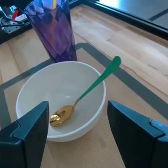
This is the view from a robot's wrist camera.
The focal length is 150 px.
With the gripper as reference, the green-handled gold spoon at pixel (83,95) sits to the right.
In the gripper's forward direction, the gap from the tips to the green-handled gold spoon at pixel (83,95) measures 136 millimeters.
